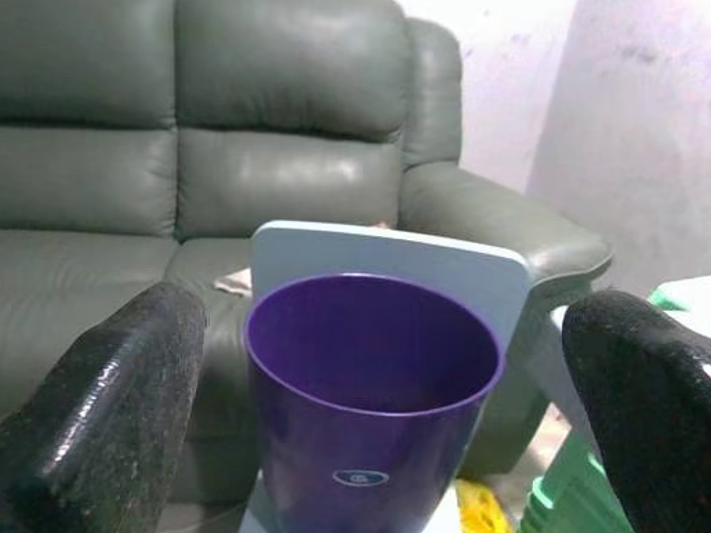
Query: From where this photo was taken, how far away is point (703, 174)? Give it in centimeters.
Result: 115.3 cm
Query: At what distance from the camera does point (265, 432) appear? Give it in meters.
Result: 0.585 m
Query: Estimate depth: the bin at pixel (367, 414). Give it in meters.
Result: 0.487 m
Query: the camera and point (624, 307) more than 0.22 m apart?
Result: no
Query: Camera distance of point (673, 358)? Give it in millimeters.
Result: 71 mm
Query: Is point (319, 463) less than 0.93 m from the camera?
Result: yes
